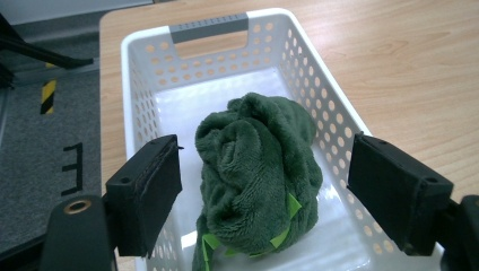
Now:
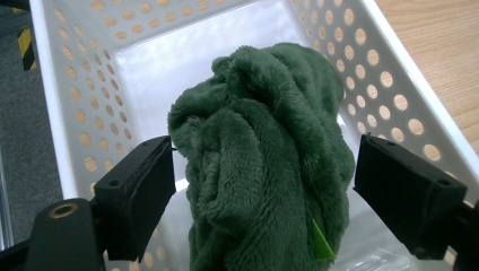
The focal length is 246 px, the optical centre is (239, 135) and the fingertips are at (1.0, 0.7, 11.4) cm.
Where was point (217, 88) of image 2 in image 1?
[232, 114]
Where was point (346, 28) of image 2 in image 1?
[316, 89]
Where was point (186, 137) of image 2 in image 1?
[209, 141]
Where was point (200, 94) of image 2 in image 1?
[221, 115]
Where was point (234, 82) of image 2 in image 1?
[244, 109]
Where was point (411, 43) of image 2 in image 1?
[365, 108]
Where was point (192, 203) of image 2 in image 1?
[206, 189]
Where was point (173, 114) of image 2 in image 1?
[202, 126]
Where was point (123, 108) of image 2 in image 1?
[157, 130]
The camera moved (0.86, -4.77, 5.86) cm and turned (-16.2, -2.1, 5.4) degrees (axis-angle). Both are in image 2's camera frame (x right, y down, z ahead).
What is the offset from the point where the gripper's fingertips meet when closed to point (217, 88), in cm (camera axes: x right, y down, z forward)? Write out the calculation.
Match in image 1: (232, 114)
Lens distortion: small
With the camera's turn undone = (232, 114) rotated by (16.2, 2.1, -5.4) degrees = (235, 41)
Parallax in y = 41 - 88 = -47 px
Pixels from centre = 41 - 135 = -94 px
Depth = (focal length * move down - pixels from centre * move ahead) / parallax = (246 * (-4.77) - (-94) * 5.86) / (-47) = (-1173.42 - (-550.84)) / (-47) = -622.58 / (-47) = 13.2 cm
Right of the camera = (x - centre x) * depth / focal length = (217 - 239) * 13.2 / 246 = -1.2 cm
Down from the camera = (y - centre y) * depth / focal length = (88 - 135) * 13.2 / 246 = -2.5 cm
From the fingertips = (right, down, depth) - fingertips = (-1.2, -2.5, 13.2) - (1.0, 0.7, 11.4) = (-2.2, -3.2, 1.8) cm
Would closing now pinch that exact spot? no
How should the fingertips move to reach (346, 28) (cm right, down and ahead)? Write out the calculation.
Match in image 1: (316, 89)
Lens distortion: small
With the camera's turn undone = (316, 89) rotated by (16.2, 2.1, -5.4) degrees = (326, 1)
Parallax in y = 1 - 28 = -27 px
Pixels from centre = 1 - 135 = -134 px
Depth = (focal length * move down - pixels from centre * move ahead) / parallax = (246 * (-4.77) - (-134) * 5.86) / (-27) = (-1173.42 - (-785.24)) / (-27) = -388.18 / (-27) = 14.4 cm
Right of the camera = (x - centre x) * depth / focal length = (346 - 239) * 14.4 / 246 = 6.3 cm
Down from the camera = (y - centre y) * depth / focal length = (28 - 135) * 14.4 / 246 = -6.3 cm
From the fingertips = (right, down, depth) - fingertips = (6.3, -6.3, 14.4) - (1.0, 0.7, 11.4) = (5.3, -7.0, 3.0) cm
Would closing now pinch that exact spot? no
